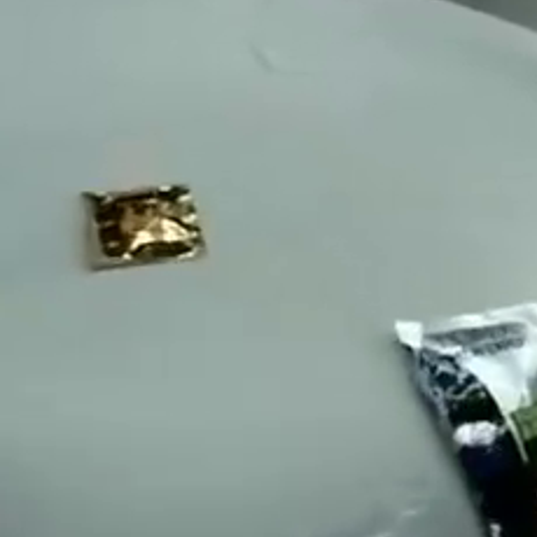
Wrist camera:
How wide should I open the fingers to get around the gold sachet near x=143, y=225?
0.062 metres.
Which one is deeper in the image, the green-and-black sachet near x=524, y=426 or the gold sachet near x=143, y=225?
The gold sachet.
